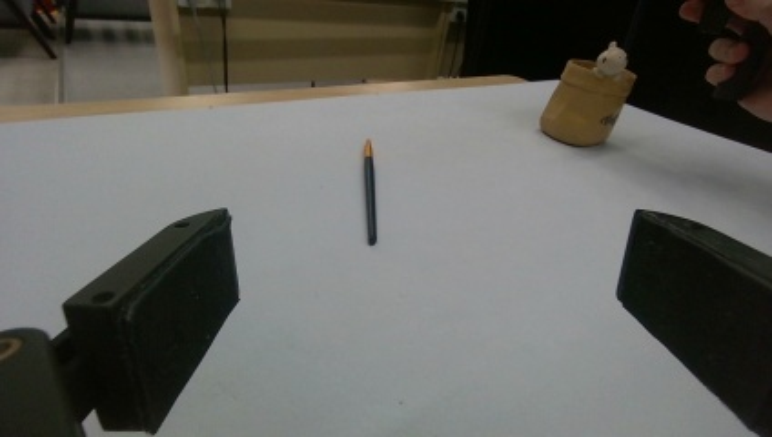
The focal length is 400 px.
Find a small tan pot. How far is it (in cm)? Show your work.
Pixel: (583, 110)
Opposite edges: (556, 88), (615, 116)
Size in the image = √((615 - 556)² + (116 - 88)²) = 65 px
Actual size ≈ 6.9 cm
Distance = focal length × actual size / size in the image = 400 × 6.9 / 65 = 42.5 cm
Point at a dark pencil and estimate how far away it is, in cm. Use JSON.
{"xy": [368, 144], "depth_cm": 35.0}
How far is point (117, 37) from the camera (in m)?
3.122
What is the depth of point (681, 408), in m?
0.176
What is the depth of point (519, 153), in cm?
39.7
